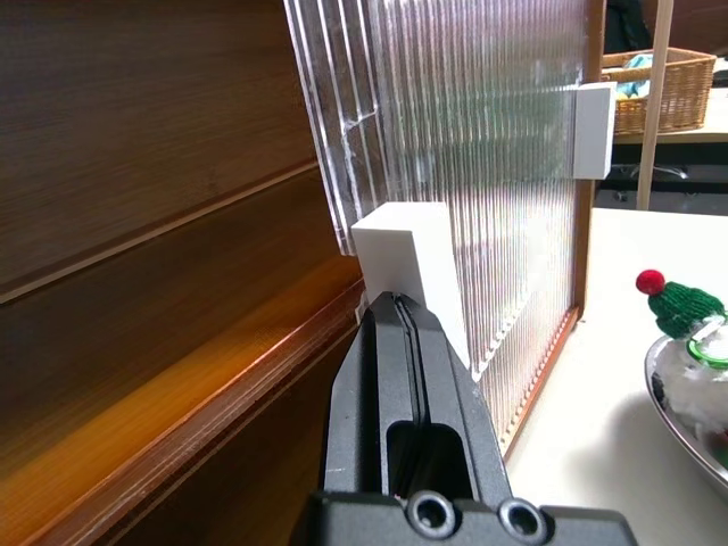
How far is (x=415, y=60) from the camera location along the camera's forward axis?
4.60 inches

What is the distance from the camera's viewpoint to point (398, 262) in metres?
0.104

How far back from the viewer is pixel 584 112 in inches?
11.04

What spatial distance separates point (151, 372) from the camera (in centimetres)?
17.6

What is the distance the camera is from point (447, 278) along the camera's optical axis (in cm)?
11.1

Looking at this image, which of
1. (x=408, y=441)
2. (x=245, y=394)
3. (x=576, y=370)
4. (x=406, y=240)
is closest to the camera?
(x=408, y=441)

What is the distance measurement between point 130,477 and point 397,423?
10.9 cm

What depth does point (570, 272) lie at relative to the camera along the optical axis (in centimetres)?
35.1

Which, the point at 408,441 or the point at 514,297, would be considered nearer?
the point at 408,441

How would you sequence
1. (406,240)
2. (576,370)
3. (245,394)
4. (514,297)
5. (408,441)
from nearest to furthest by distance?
(408,441) → (406,240) → (245,394) → (514,297) → (576,370)

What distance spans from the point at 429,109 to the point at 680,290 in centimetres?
23.2

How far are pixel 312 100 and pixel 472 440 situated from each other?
0.077m

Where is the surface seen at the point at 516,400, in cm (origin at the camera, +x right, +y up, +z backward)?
(9.5, -7.8, -28.0)

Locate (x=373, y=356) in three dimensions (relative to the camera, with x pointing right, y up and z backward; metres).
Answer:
(0.002, -0.014, -0.080)

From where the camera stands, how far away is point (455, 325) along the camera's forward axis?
0.117 meters

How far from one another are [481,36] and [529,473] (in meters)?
0.248

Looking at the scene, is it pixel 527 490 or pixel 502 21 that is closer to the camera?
pixel 502 21

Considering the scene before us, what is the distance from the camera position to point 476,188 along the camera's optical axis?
0.161m

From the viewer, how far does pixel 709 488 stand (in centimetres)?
25.0

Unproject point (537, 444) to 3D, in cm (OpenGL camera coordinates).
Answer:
(11.4, -11.1, -29.5)

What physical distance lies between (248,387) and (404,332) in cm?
9.3

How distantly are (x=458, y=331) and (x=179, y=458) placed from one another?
96 mm

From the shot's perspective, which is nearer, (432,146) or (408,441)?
(408,441)
